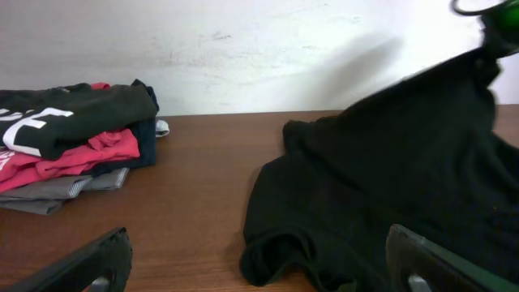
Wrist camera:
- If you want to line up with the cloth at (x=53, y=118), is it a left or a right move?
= left
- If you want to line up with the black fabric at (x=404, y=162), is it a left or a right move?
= right
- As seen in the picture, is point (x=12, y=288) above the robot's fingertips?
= No
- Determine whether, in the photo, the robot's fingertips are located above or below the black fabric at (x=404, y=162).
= Below
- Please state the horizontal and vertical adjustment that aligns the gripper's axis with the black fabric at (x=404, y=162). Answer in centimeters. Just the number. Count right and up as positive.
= 21.8, -12.5
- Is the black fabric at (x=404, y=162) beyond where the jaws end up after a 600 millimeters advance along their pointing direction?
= No
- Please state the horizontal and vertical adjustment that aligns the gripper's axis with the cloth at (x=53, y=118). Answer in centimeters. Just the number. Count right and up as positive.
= -27.3, -4.4
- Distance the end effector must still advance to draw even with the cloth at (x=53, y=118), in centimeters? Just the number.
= 25.2
